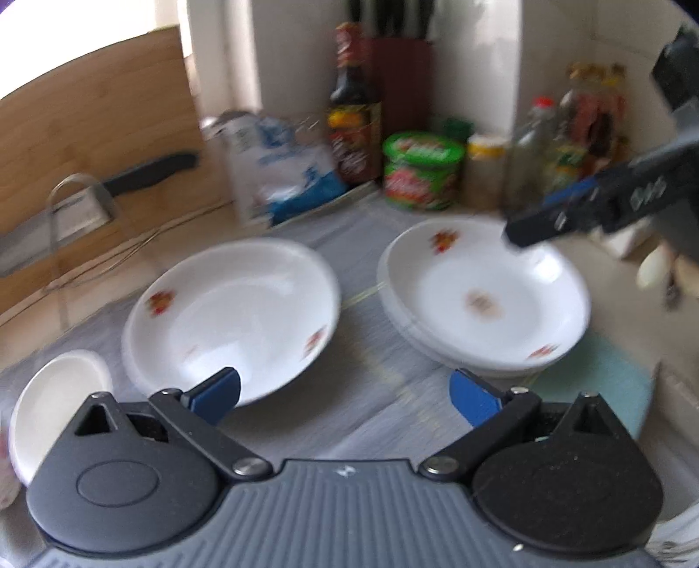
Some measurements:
Looking through the camera, the grey mat located at (x=363, y=372) is about 23.5 cm away.
The estimated distance from point (x=377, y=235) to the white flowered plate located at (x=232, y=319) is 18.9 cm.
In camera coordinates, point (x=278, y=70) has a depth of 38.7 cm.
The distance of point (x=249, y=289) from the grey mat located at (x=363, y=372) is about 13.5 cm.
Measured from the camera, point (x=307, y=191) is 38.9 cm away.
Looking through the camera, the white flowered plate located at (x=232, y=319) is about 27.3 cm away.
The camera sees point (x=361, y=259) at a depth of 33.6 cm.
